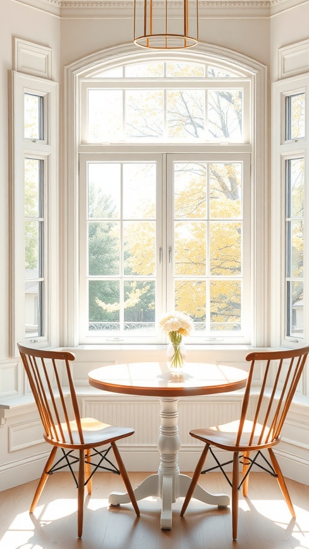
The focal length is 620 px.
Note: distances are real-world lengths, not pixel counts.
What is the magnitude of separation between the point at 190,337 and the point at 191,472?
3.24 feet

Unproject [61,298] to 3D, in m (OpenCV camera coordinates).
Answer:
(-0.69, 0.18, 4.56)

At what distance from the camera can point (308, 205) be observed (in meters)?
4.18

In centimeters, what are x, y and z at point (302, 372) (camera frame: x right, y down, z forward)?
(102, 67, 421)

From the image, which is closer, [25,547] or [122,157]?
[25,547]

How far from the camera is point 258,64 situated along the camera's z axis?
14.8 feet

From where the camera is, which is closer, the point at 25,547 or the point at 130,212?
the point at 25,547

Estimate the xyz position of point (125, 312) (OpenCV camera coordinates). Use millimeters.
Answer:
(-224, 287, 4676)

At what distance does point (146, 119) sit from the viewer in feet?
15.3

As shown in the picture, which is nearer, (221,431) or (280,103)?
(221,431)

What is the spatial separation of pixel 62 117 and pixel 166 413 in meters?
2.32

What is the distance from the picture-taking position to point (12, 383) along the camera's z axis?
13.7 ft

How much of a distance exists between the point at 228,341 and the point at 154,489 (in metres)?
1.36

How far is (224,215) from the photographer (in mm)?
4649

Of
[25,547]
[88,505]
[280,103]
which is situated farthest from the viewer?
[280,103]

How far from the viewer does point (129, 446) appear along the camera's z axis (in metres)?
4.34

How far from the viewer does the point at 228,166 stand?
15.2ft

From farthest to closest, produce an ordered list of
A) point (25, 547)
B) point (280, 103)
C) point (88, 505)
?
point (280, 103)
point (88, 505)
point (25, 547)

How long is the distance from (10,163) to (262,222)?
183cm

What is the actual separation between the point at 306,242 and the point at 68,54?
2206 millimetres

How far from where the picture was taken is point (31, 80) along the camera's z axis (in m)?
4.31

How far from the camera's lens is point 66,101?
454 cm

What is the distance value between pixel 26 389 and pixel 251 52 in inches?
115
